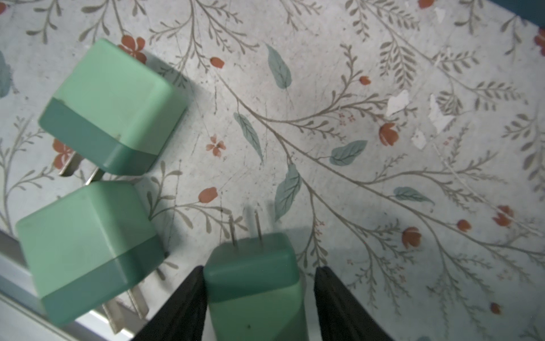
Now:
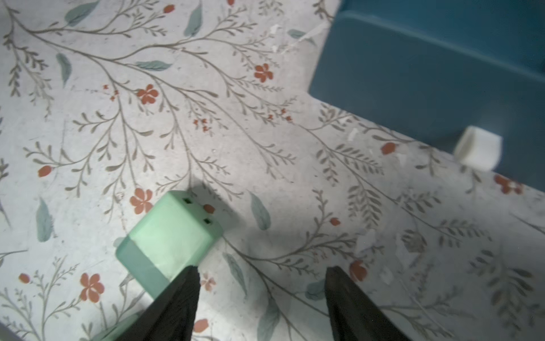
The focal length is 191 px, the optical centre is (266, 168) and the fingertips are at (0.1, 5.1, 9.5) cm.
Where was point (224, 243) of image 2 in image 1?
[235, 103]
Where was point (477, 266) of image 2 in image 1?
[512, 131]
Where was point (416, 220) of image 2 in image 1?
[452, 81]
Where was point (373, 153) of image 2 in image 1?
[409, 6]
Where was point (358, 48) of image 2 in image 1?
out of view
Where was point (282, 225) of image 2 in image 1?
[305, 83]
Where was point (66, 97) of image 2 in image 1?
out of view
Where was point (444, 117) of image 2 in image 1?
out of view
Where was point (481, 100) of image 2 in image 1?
out of view
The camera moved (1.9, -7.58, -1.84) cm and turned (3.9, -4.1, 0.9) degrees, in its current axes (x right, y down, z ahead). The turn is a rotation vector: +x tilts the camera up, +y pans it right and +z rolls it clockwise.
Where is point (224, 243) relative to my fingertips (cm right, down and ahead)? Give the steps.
Same point in image 1: (235, 103)
Lens distortion: small
Corrected for the turn = (235, 103) rotated by (-3.9, 4.1, -0.9) degrees = (248, 118)
Shift in y = 118 − 243 = -125 px
Pixels from centre = 118 − 168 = -50 px
Depth = (focal length × move down − pixels from centre × move ahead) ÷ shift = (191 × (-7.58) − (-50) × (-1.84)) ÷ (-125) = (-1447.78 − 92) ÷ (-125) = -1539.78 ÷ (-125) = 12.3 cm
Right of the camera ≈ -2.7 cm
Down from the camera ≈ 4.5 cm
From the fingertips = (right, down, depth) − fingertips = (-2.7, 4.5, 12.3) − (0.1, 5.1, 9.5) = (-2.8, -0.6, 2.8) cm
Between the fingers? no
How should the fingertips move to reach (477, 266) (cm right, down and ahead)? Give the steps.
Same point in image 1: (512, 131)
Lens distortion: small
Corrected for the turn = (512, 131) rotated by (-3.9, 4.1, -0.9) degrees = (548, 137)
Shift in y = 137 − 266 = -129 px
Pixels from centre = 137 − 168 = -31 px
Depth = (focal length × move down − pixels from centre × move ahead) ÷ shift = (191 × (-7.58) − (-31) × (-1.84)) ÷ (-129) = (-1447.78 − 57.04) ÷ (-129) = -1504.82 ÷ (-129) = 11.7 cm
Right of the camera ≈ 13.0 cm
Down from the camera ≈ 5.6 cm
From the fingertips = (right, down, depth) − fingertips = (13.0, 5.6, 11.7) − (0.1, 5.1, 9.5) = (12.9, 0.5, 2.2) cm
Between the fingers? no
